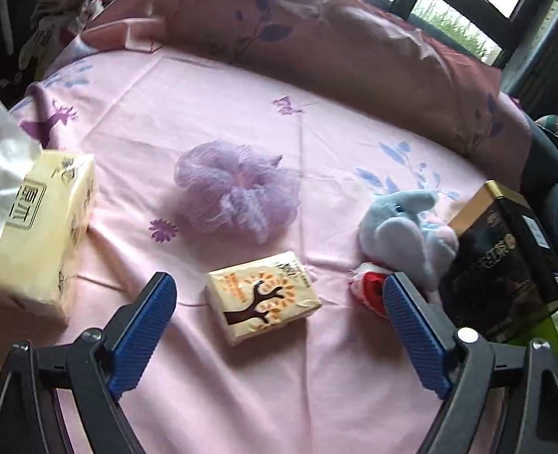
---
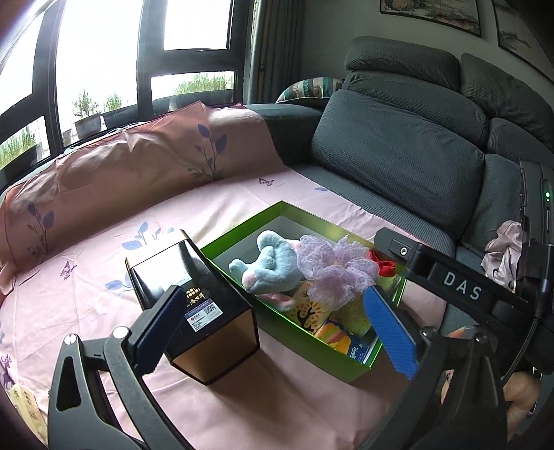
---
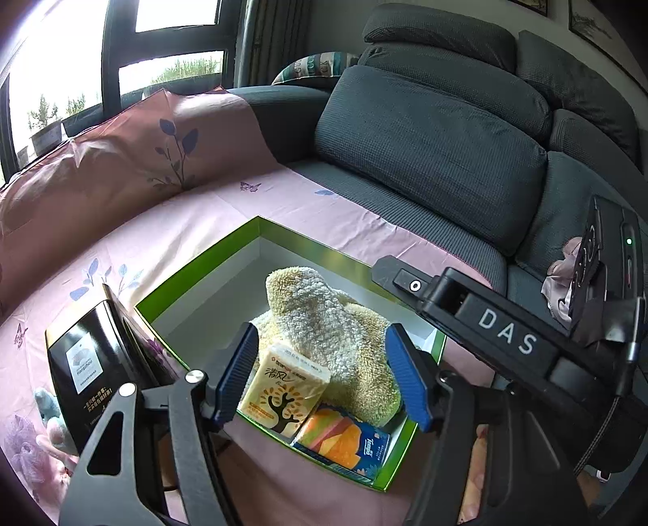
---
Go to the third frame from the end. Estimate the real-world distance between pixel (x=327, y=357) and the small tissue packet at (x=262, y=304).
69 mm

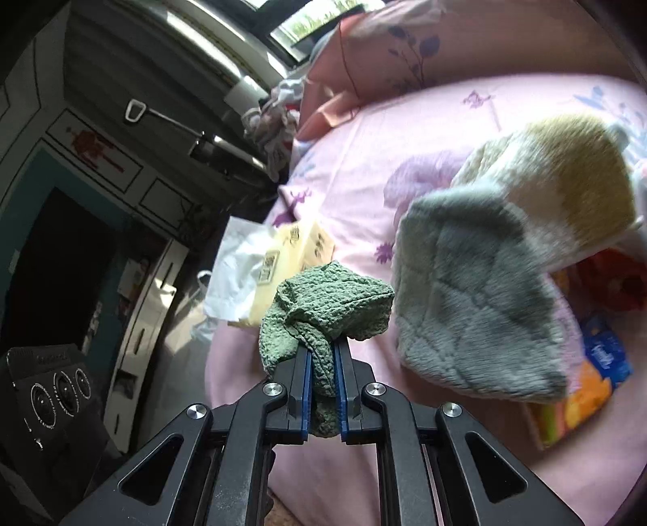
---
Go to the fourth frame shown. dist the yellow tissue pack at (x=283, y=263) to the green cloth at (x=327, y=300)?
135 mm

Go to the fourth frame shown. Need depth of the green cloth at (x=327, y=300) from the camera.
111 mm

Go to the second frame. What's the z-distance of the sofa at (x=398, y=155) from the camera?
594 mm

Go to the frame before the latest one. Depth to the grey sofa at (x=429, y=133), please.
527 mm

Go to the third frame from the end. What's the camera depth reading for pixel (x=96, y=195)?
402 mm

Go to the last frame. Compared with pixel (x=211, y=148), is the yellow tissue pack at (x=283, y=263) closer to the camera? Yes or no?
yes

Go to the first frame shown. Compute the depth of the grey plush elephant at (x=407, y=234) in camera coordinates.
217 mm

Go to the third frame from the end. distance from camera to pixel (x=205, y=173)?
597 mm

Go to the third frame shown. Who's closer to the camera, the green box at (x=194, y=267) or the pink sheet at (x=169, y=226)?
the green box

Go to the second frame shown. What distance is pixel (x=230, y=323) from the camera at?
160 mm

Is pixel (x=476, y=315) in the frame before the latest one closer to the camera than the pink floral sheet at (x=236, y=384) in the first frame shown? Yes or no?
yes

